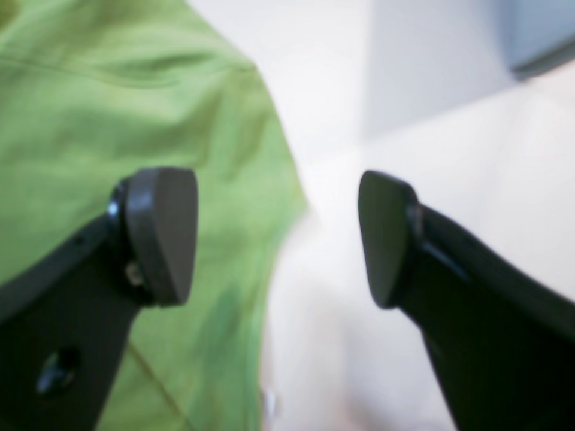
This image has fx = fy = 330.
Input: What's the distance to the cloth @ x=12, y=150 from the camera position?
Options: 25.2 centimetres | 16.0 centimetres
Output: 16.0 centimetres
Input: Pixel x=268, y=66 — depth?
Options: 20.7 centimetres | 12.3 centimetres
Output: 20.7 centimetres
Input: the depth at pixel x=70, y=64?
Options: 17.2 centimetres | 28.3 centimetres
Output: 17.2 centimetres
Input: Tell me how far it is between pixel x=281, y=73 and pixel x=235, y=67.
Options: 0.4 centimetres | 1.5 centimetres | 3.0 centimetres | 0.7 centimetres
Output: 3.0 centimetres
